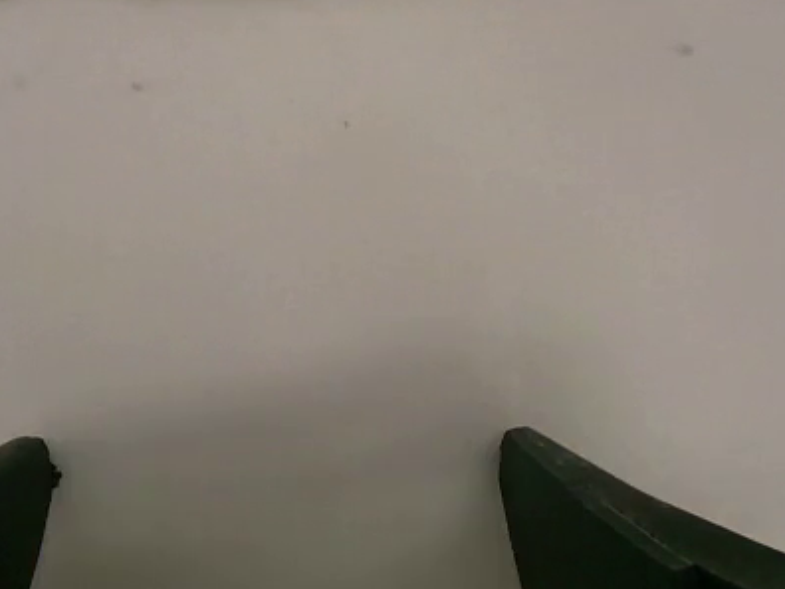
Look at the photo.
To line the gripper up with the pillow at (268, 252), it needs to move 0.2 cm to the left.
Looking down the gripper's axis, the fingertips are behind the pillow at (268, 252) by 4.1 cm.
